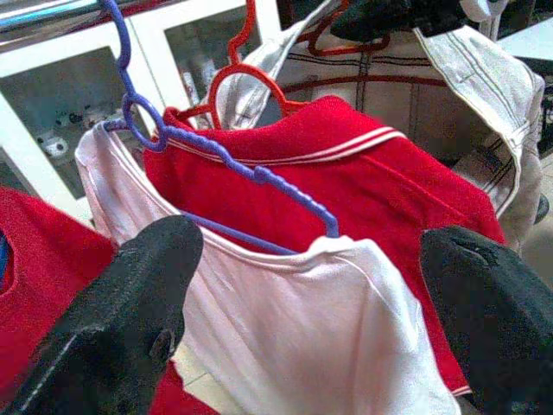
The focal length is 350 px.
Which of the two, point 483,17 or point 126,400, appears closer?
point 126,400

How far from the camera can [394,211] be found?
0.224m

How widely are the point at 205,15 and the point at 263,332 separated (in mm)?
822

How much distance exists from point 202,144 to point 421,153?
141 millimetres

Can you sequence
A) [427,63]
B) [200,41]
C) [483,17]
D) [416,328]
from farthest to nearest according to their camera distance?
[200,41]
[427,63]
[483,17]
[416,328]

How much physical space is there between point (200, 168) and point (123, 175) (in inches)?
2.58

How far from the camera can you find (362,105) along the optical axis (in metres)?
0.382

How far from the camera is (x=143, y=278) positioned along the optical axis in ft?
0.220

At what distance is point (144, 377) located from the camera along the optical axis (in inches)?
2.69

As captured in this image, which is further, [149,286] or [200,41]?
[200,41]

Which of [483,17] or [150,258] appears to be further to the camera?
[483,17]

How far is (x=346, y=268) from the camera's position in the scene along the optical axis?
0.186 meters

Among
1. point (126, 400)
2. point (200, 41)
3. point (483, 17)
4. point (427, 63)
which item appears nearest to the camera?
point (126, 400)

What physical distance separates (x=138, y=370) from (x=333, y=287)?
143mm

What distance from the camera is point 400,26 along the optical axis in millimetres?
282

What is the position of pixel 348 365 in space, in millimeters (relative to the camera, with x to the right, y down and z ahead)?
(44, 100, 225)

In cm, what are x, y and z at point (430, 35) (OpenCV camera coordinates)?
(11.6, -13.5, 26.4)

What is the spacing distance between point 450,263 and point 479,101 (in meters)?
0.249

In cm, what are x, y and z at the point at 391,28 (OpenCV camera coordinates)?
(9.4, -15.4, 29.1)

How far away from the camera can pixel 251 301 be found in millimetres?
260

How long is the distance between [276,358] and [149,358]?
0.230 metres

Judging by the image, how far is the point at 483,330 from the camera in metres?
0.074

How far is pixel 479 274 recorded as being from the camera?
7.3 cm
